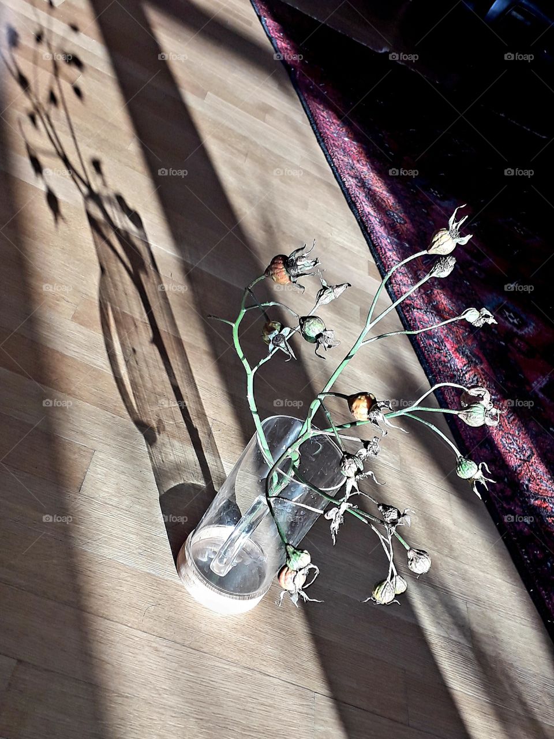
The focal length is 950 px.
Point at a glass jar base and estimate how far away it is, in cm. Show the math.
Pixel: (203, 582)
Opposite edges: (188, 536), (235, 614)
Size in pixels = √((235 − 188)² + (614 − 536)²) = 91 px
Physical size ≈ 8.3 cm
Depth = focal length × physical size / size in pixels = 950 × 8.3 / 91 = 86.6 cm
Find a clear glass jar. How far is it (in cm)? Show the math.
Pixel: (250, 522)
Opposite edges: (201, 602), (318, 435)
Size in pixels = √((318 − 201)² + (602 − 435)²) = 204 px
Physical size ≈ 18.0 cm
Depth = focal length × physical size / size in pixels = 950 × 18.0 / 204 = 83.8 cm
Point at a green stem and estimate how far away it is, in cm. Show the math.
Pixel: (411, 332)
Opposite edges: (362, 342), (462, 317)
Size in pixels = √((462 − 362)² + (342 − 317)²) = 103 px
Physical size ≈ 7.2 cm
Depth = focal length × physical size / size in pixels = 950 × 7.2 / 103 = 66.4 cm
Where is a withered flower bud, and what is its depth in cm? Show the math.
Pixel: (291, 266)
Opposite edges: (266, 276), (317, 258)
Size in pixels = √((317 − 266)² + (276 − 258)²) = 54 px
Physical size ≈ 3.8 cm
Depth = focal length × physical size / size in pixels = 950 × 3.8 / 54 = 66.9 cm
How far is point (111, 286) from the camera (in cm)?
110.7
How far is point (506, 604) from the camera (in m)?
1.088
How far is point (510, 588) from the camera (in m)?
1.113
